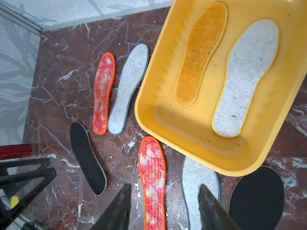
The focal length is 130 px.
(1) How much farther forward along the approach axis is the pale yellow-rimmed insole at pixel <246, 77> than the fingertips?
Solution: 8.1 in or so.
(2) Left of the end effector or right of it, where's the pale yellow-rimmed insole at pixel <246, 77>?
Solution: Right, as far as I can tell.
